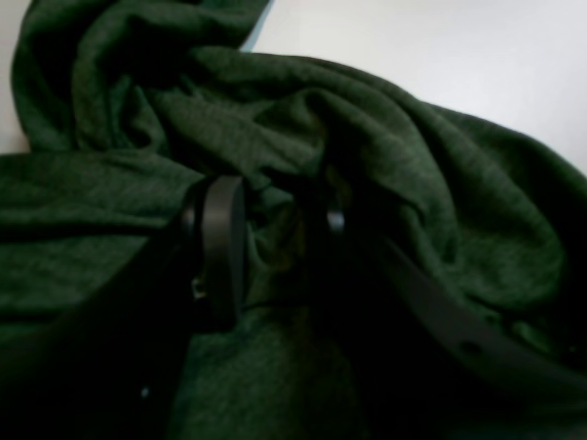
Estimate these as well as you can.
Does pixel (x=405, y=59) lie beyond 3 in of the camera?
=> yes
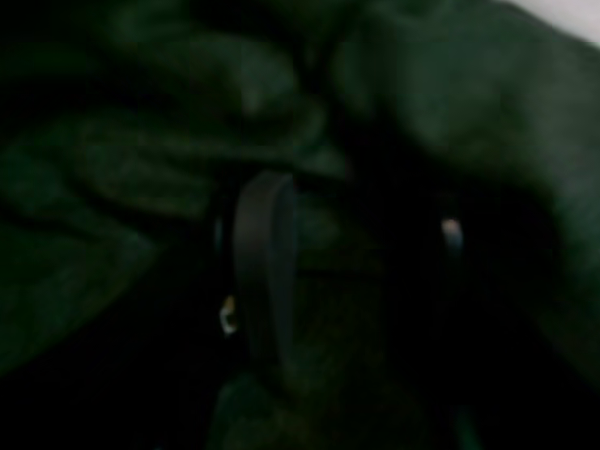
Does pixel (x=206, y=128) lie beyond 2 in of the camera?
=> yes
